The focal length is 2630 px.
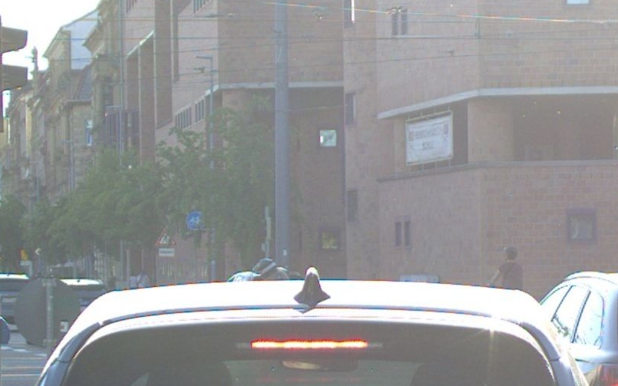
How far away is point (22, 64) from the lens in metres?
18.0

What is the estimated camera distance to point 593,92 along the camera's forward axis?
76.2m

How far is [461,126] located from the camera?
79.6 metres

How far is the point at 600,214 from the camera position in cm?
7524

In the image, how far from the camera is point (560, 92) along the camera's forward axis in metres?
75.8

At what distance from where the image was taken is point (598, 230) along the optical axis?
74.6 meters

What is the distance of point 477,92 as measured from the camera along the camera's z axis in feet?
254
